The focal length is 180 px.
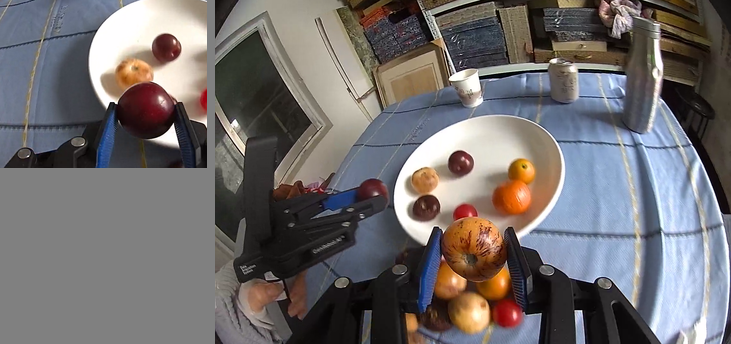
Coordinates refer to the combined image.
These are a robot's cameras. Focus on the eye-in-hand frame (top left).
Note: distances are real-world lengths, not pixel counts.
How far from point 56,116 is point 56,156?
17.4 cm

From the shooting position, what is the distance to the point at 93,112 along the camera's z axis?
236mm

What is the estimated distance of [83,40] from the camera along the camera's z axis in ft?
1.006

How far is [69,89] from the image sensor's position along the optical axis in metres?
0.261

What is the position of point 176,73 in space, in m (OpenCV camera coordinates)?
(0.097, -0.014, 0.231)

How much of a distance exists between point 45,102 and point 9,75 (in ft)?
0.333

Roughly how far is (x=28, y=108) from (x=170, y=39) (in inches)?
8.84

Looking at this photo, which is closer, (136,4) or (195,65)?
(195,65)

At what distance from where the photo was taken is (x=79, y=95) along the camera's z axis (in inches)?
9.96

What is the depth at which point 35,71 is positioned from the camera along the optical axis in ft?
0.953

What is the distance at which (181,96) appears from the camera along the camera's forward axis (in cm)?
21.3

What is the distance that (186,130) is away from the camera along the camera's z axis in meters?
0.086

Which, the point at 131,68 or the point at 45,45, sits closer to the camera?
the point at 131,68

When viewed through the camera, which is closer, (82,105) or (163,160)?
(163,160)

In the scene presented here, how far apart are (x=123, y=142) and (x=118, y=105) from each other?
4.24 inches

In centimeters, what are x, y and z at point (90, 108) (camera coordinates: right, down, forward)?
(-1.8, 3.2, 24.0)

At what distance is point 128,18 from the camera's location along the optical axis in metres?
0.278
